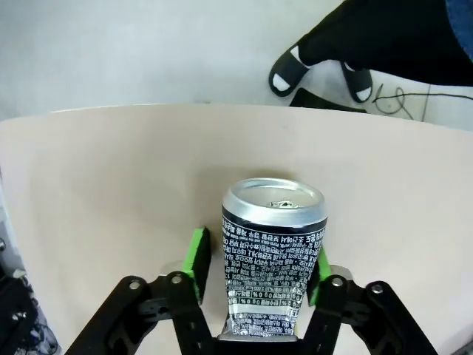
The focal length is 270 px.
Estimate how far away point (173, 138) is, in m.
0.14
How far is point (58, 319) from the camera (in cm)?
16.7
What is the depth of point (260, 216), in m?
0.11
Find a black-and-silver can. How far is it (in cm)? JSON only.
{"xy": [275, 217], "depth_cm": 10.5}
